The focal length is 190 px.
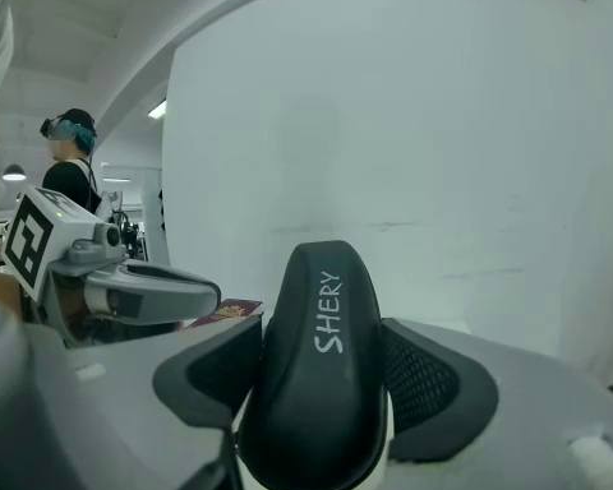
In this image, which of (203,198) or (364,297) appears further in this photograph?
(203,198)

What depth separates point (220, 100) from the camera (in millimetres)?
581

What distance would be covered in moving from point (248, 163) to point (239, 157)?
0.151ft

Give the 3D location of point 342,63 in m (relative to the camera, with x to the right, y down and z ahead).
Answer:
(0.096, -0.522, 0.414)

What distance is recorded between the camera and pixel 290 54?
1.502ft

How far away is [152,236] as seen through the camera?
2.282 metres

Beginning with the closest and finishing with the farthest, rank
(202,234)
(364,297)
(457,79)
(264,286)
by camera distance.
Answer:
(364,297), (457,79), (264,286), (202,234)

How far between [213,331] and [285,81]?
68.2 centimetres

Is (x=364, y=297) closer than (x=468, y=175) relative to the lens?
Yes

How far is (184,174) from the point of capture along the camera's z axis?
0.708 m

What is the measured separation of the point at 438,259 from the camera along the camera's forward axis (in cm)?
44.0

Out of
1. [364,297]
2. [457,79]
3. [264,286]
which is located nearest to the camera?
[364,297]

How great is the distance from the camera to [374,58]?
1.247 ft

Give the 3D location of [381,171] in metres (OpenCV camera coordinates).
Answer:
(0.190, -0.187, 0.450)

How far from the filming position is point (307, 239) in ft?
1.839

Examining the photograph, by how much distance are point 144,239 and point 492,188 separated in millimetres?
3218

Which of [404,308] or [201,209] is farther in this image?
[201,209]

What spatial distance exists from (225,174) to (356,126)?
1.507ft

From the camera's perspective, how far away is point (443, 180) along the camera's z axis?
398mm

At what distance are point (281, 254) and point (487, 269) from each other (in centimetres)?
59.4

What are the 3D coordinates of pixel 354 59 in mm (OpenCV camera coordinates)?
(128, -529, 400)

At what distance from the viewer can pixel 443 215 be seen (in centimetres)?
41.5

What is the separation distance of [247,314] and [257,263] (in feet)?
0.564
